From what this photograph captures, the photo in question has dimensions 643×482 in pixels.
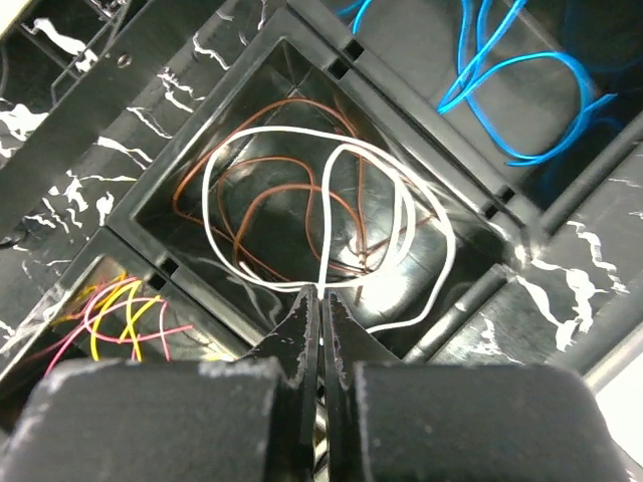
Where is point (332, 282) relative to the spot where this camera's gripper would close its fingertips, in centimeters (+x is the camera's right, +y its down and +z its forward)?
(0.6, 0.5, 10.3)

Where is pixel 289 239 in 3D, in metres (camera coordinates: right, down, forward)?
(-0.022, -0.004, 0.249)

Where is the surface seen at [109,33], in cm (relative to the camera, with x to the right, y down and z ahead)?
(-12.8, -12.6, 23.1)

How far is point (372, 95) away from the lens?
0.16 meters

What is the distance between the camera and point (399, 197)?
0.24 m

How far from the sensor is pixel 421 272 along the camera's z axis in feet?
0.83

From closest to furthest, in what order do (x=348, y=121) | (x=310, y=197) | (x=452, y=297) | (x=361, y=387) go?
1. (x=361, y=387)
2. (x=348, y=121)
3. (x=452, y=297)
4. (x=310, y=197)

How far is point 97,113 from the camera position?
0.21 metres

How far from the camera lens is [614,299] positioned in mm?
259

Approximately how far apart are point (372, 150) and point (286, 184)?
0.223ft

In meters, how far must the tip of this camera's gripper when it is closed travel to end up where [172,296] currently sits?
0.07

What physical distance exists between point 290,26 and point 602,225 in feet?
0.74

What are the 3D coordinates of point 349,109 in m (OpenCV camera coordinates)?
(0.011, -0.062, 0.179)

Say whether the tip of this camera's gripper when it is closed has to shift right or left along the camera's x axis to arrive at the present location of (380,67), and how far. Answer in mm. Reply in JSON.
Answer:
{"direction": "right", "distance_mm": 24}

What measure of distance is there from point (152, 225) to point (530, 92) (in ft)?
0.74

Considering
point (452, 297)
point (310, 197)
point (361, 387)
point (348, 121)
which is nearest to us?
point (361, 387)

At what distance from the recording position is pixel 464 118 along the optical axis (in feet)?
0.79

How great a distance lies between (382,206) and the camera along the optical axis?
246mm

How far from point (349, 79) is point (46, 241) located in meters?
0.22

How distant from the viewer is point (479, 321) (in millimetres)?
259

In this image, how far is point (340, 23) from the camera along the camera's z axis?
15.8 cm

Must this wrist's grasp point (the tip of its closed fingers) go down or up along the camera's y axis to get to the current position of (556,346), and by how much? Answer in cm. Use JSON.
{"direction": "down", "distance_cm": 4.9}

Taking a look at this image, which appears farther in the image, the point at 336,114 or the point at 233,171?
the point at 233,171

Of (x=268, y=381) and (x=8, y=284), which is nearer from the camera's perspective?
(x=268, y=381)

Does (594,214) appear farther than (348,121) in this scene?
Yes

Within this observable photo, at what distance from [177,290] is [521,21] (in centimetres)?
24.0

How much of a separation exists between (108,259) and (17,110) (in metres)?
0.14
